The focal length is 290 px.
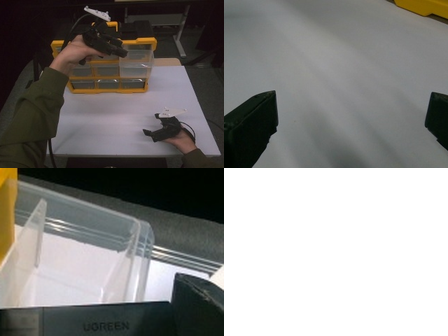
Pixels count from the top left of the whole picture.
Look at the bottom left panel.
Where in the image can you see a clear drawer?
[77, 257]

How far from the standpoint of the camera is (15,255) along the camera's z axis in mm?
177

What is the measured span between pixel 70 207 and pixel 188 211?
1.497 m

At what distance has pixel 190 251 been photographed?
155.2 centimetres

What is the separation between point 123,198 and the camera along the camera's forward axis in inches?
61.83

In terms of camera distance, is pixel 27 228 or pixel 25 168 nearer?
pixel 27 228

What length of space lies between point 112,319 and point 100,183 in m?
1.452

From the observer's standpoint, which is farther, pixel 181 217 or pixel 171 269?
pixel 181 217

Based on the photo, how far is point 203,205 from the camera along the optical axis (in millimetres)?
1607

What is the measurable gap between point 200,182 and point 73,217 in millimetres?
1386

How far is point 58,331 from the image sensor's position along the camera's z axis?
0.087 metres

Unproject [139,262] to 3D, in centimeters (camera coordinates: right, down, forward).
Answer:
(1.7, 0.7, 19.2)

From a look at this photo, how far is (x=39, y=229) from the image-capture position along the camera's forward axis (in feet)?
0.705

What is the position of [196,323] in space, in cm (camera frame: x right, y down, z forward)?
(2.3, 2.0, 8.4)

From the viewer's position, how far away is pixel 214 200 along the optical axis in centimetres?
158.2

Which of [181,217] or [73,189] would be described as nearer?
[73,189]

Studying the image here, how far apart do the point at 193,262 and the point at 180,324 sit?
1.465 m

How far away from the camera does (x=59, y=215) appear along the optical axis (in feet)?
0.713

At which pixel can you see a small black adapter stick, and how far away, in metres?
(87, 328), 0.089 metres
